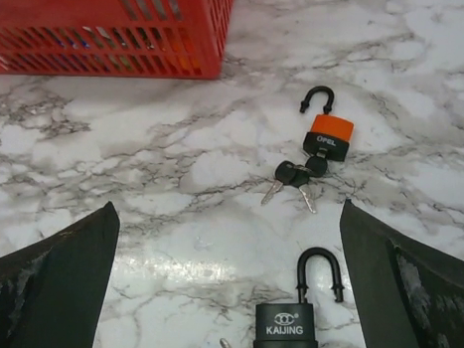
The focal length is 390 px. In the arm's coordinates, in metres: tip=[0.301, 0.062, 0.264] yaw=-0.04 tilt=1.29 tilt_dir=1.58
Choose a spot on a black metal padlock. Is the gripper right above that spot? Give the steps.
Black metal padlock: at (286, 338)
Spot straight below the gripper: (276, 289)
Offset right in the image ≈ 0.009 m
Offset up in the image ≈ -0.045 m
Image right, in the arm's axes = (cos(yaw), sin(yaw)) = (cos(-0.04), sin(-0.04)) = (0.999, -0.040)
Image up, in the arm's axes = (-sin(yaw), cos(yaw)) = (0.040, 0.999)
Move = offset right × image right + offset up × image up = 0.009 × (0.999, -0.040) + (-0.045) × (0.040, 0.999) = (0.007, -0.045) m
Goal = tip + move = (0.301, 0.062) + (0.007, -0.045) = (0.308, 0.017) m
Length of the move = √(0.007² + (-0.045)²) = 0.046 m
Lined up (within 0.02 m)? 0.046 ≥ 0.02, so no
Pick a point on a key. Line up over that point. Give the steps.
Key: at (286, 169)
Spot straight below the gripper: (276, 289)
Offset right in the image ≈ 0.016 m
Offset up in the image ≈ 0.120 m
Image right, in the arm's axes = (cos(yaw), sin(yaw)) = (cos(-0.04), sin(-0.04)) = (0.999, -0.040)
Image up, in the arm's axes = (-sin(yaw), cos(yaw)) = (0.040, 0.999)
Move = offset right × image right + offset up × image up = 0.016 × (0.999, -0.040) + 0.120 × (0.040, 0.999) = (0.021, 0.119) m
Goal = tip + move = (0.301, 0.062) + (0.021, 0.119) = (0.322, 0.181) m
Length of the move = √(0.021² + 0.119²) = 0.121 m
Lined up already (within 0.02 m)? 0.121 ≥ 0.02, so no
